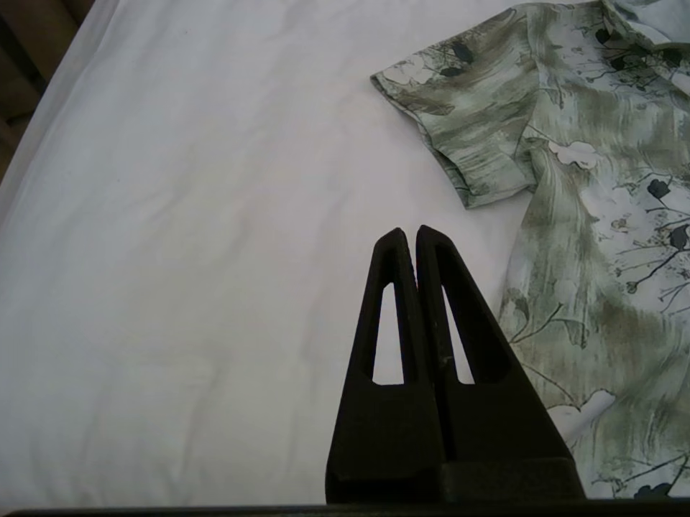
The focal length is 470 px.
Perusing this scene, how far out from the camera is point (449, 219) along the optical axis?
1.145ft

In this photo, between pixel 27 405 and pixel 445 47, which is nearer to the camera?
pixel 27 405

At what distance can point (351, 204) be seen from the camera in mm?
361

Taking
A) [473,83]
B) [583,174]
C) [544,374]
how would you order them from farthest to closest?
[473,83]
[583,174]
[544,374]

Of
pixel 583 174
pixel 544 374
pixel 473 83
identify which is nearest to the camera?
pixel 544 374

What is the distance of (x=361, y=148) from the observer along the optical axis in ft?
1.277

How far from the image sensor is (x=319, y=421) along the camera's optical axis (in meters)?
0.291

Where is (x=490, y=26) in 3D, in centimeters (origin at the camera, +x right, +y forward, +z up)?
(14.3, 45.0, 22.7)

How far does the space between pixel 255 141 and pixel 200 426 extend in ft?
0.747

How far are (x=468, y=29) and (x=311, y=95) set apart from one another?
6.87 inches

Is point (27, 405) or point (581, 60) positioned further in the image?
point (581, 60)

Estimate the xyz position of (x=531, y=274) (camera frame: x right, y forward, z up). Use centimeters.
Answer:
(12.7, 31.0, -1.1)

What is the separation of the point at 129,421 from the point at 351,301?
16.0cm

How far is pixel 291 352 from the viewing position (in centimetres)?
30.9

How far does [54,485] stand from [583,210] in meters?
0.388

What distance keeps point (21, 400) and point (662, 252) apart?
430 millimetres

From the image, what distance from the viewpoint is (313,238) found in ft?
1.141

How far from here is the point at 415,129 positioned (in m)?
0.397

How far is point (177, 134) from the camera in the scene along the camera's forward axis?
40.4cm

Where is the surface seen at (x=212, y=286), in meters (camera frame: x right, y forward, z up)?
(-0.093, 0.335, -0.020)

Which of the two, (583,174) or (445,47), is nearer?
(583,174)

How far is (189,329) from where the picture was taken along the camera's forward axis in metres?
0.321

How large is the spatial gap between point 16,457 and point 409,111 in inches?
14.75
